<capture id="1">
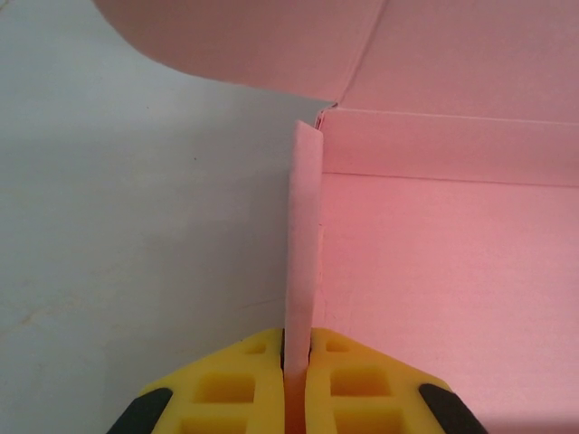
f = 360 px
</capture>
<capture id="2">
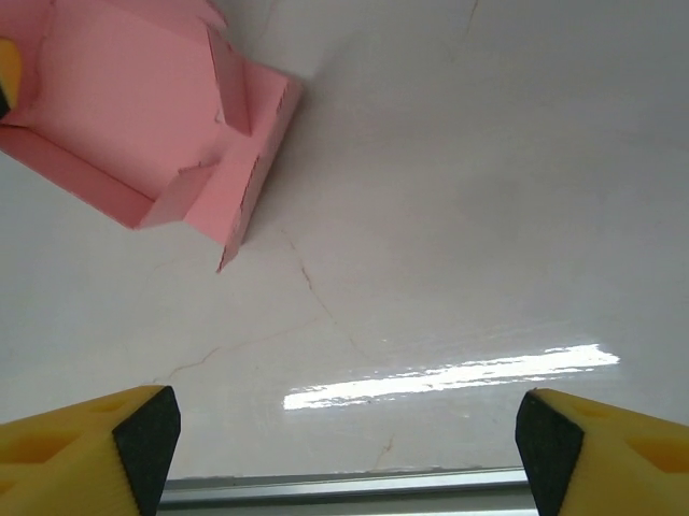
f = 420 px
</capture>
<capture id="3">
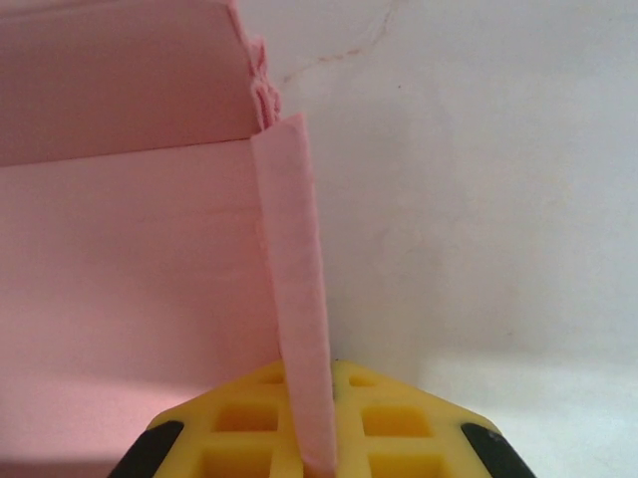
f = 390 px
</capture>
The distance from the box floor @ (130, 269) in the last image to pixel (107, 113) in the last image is 0.033 meters.
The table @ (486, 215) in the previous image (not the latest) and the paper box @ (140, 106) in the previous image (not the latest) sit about 0.211 meters from each other.
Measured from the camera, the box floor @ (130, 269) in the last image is 0.085 meters away.
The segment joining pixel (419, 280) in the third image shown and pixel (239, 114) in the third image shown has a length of 0.053 meters.
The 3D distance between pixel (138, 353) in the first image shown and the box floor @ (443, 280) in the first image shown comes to 0.095 meters.
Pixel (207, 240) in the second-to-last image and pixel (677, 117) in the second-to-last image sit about 0.238 meters from each other.
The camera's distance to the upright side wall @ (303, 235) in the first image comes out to 0.075 meters.
